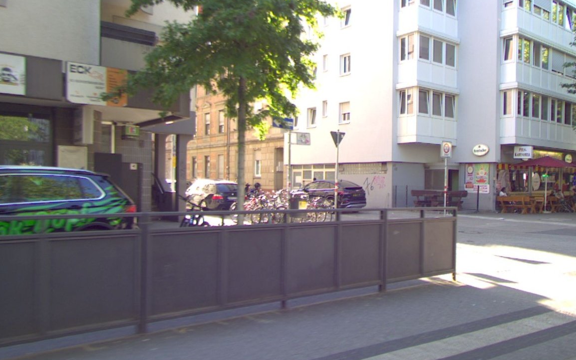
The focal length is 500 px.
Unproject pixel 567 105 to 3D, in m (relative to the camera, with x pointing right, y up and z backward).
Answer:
(15.96, 4.12, -27.41)

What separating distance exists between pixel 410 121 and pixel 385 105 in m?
1.62

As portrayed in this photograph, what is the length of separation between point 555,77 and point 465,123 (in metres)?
5.89

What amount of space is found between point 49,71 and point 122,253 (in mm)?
7639

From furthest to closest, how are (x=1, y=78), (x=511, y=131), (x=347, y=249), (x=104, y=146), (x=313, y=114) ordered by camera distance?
(x=313, y=114) > (x=511, y=131) > (x=104, y=146) > (x=1, y=78) > (x=347, y=249)

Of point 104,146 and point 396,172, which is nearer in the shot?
point 104,146

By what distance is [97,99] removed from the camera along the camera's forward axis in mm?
10741

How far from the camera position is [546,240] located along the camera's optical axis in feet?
41.6

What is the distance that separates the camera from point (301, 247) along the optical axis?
5005 millimetres

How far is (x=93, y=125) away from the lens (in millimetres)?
12439

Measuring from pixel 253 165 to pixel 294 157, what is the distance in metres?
5.52

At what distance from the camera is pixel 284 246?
16.0ft

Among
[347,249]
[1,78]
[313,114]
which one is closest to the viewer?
[347,249]

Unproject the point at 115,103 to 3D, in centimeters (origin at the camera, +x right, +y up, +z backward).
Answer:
(-372, 160, -1098)

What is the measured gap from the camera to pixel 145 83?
10.5m

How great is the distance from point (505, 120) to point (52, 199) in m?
22.7

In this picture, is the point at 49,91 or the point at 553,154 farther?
the point at 553,154

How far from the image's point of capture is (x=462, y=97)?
26.3m

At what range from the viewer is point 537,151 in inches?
1086

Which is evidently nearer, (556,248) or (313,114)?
(556,248)

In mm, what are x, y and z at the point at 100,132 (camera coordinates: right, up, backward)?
(-5446, 1333, -14862)

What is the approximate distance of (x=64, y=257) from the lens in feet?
12.1

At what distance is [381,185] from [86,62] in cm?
1822
